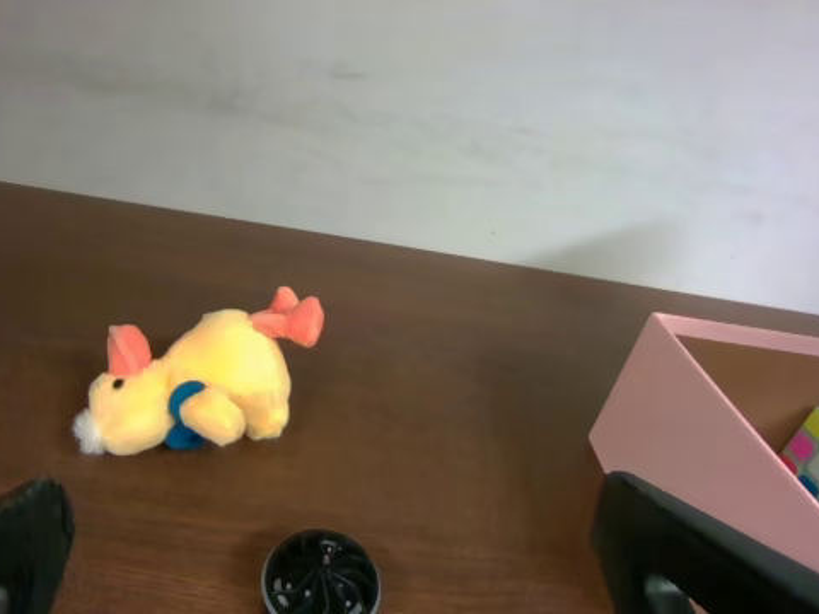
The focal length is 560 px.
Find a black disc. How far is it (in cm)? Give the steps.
Pixel: (321, 579)
Edges: (263, 572), (376, 572)
Size in pixels = 376 - 263 = 113 px
True size ≈ 5.0 cm
Distance = focal length · true size / size in pixels = 560 · 5.0 / 113 = 24.8 cm
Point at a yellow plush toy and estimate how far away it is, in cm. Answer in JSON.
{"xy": [185, 399], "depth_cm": 30.1}
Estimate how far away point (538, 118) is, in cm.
54.2
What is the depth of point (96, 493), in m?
0.286
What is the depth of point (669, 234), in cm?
59.1
